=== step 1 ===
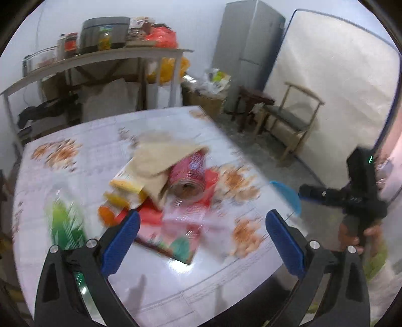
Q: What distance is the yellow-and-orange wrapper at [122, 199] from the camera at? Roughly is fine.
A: In camera coordinates, the yellow-and-orange wrapper at [122, 199] has a depth of 227 millimeters.
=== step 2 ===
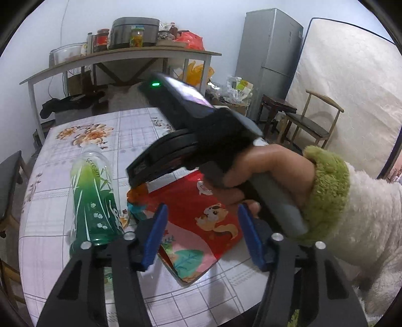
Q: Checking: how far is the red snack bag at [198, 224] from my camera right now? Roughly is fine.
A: In this image, the depth of the red snack bag at [198, 224] is roughly 197 millimeters.
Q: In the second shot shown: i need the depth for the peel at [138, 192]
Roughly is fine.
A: The photo places the peel at [138, 192] at a depth of 208 millimeters.
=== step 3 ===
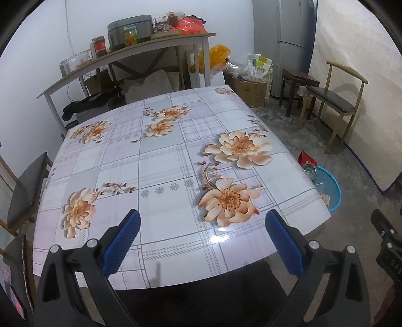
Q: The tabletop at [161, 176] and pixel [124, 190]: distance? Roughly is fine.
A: The distance separating the tabletop at [161, 176] and pixel [124, 190] is roughly 72 millimeters.
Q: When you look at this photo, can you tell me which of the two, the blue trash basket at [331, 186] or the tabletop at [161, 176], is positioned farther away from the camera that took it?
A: Between the tabletop at [161, 176] and the blue trash basket at [331, 186], the one that lies farther from the camera is the blue trash basket.
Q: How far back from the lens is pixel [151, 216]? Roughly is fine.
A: The camera sees pixel [151, 216] at a depth of 211 millimeters.
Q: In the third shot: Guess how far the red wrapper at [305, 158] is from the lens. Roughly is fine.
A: From where the picture was taken, the red wrapper at [305, 158] is about 522 millimeters away.
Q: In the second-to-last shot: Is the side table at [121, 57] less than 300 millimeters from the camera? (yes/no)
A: No
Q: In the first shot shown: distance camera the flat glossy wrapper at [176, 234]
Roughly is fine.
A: Measured from the camera, the flat glossy wrapper at [176, 234] is 225 millimeters away.
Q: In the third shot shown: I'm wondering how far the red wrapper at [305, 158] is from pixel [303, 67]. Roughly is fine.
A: The 3D distance between pixel [303, 67] and the red wrapper at [305, 158] comes to 1639 millimeters.
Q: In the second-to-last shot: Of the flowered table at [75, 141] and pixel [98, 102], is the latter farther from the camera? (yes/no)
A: Yes
